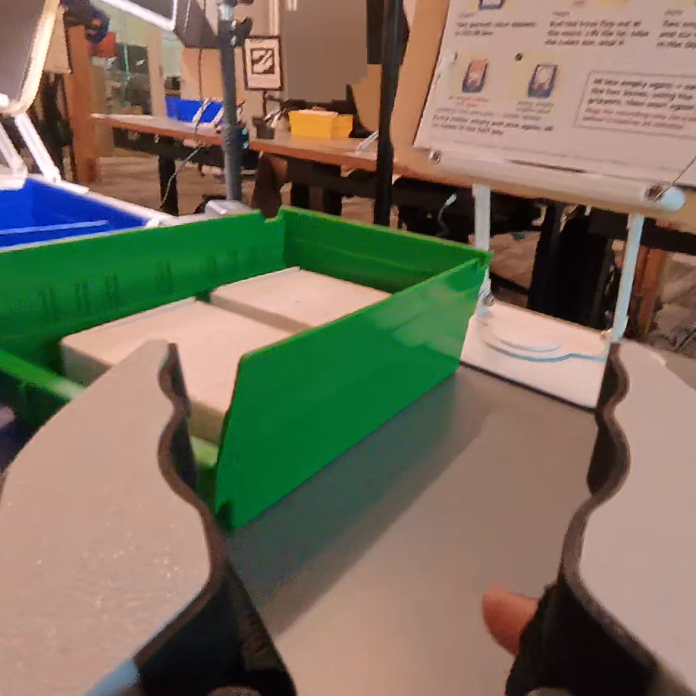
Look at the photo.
Looking through the camera, the spot at pixel [434, 228] is about 217.9 centimeters away.
In this image, the depth of the spot at pixel [396, 492] is roughly 34.5 centimeters.
The spot at pixel [324, 261] sits deeper in the scene than the spot at pixel [156, 263], by 9.5 centimeters.
Along the camera's viewing axis, the spot at pixel [479, 55] is 52.6 centimeters out.
The distance from the spot at pixel [396, 492] to the spot at pixel [175, 385] is 24.5 centimeters.
From the look of it, the spot at pixel [327, 528] is 31.3 centimeters from the camera.
The spot at pixel [175, 385] sits 12.1 centimeters from the camera.
As the crow flies, the spot at pixel [156, 263] to the spot at pixel [479, 55] is 32.0 centimeters.
